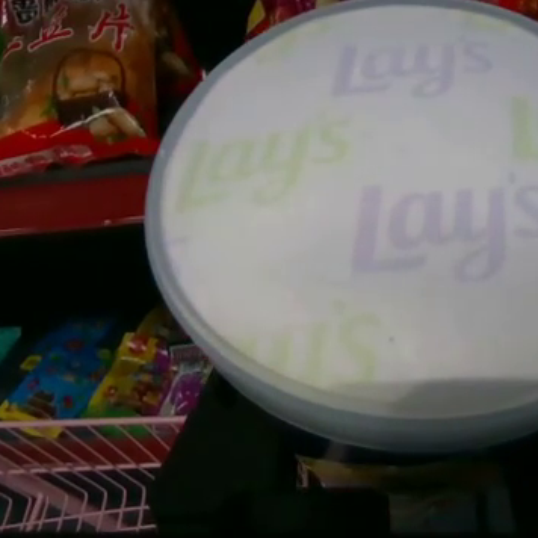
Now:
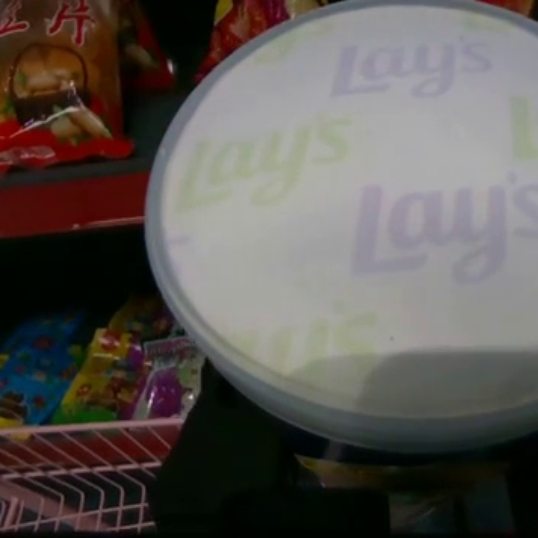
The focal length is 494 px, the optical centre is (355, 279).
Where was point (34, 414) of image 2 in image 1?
[62, 414]
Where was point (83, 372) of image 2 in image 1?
[111, 374]
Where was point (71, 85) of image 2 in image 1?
[110, 87]
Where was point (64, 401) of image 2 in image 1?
[91, 402]
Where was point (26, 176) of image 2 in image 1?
[64, 173]
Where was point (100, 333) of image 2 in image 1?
[128, 337]
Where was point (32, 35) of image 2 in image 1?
[75, 41]
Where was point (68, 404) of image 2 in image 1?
[96, 405]
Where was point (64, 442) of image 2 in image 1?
[92, 438]
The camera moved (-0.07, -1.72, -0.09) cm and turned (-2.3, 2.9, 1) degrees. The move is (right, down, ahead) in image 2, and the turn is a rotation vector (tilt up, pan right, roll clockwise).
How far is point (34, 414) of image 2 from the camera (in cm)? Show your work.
Same point in image 1: (62, 414)
Lens distortion: small
Corrected for the turn = (62, 414) rotated by (2.3, -2.9, -1) degrees = (33, 402)
Disparity in y = 402 - 414 = -12 px
Pixels from centre = 402 - 279 = 123 px
Depth = (focal length × move down - pixels from centre × move ahead) / disparity = (494 × (-1.72) - 123 × (-0.09)) / (-12) = (-849.68 - (-11.07)) / (-12) = -838.61 / (-12) = 69.9 cm
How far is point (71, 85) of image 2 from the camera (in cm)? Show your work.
Same point in image 1: (110, 87)
Lens distortion: small
Corrected for the turn = (110, 87) rotated by (2.3, -2.9, -1) degrees = (70, 63)
Disparity in y = 63 - 85 = -22 px
Pixels from centre = 63 - 279 = -216 px
Depth = (focal length × move down - pixels from centre × move ahead) / disparity = (494 × (-1.72) - (-216) × (-0.09)) / (-22) = (-849.68 - 19.44) / (-22) = -869.12 / (-22) = 39.5 cm
